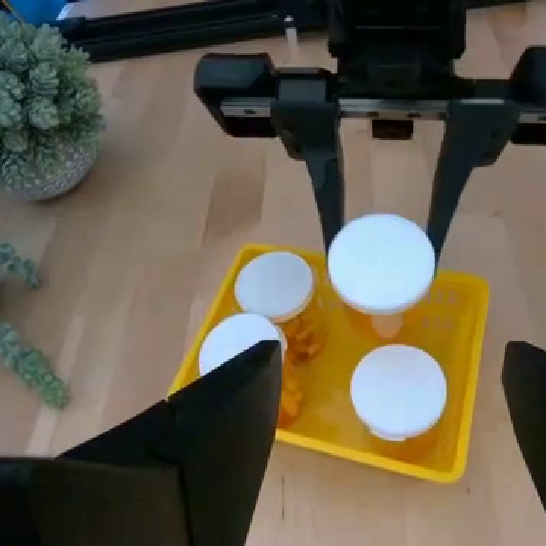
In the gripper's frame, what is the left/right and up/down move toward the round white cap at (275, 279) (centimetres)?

It's 4.4 cm left and 3.9 cm down in the gripper's frame.

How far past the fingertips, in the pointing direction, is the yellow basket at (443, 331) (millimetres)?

173 mm forward.

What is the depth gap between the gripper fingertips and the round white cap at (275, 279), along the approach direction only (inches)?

6.3 in.

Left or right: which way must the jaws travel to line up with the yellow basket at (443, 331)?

Right, that's it.

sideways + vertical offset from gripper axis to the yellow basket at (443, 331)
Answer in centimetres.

The sideways and vertical offset from the gripper's axis to the yellow basket at (443, 331) is 5.5 cm right and 7.7 cm down.

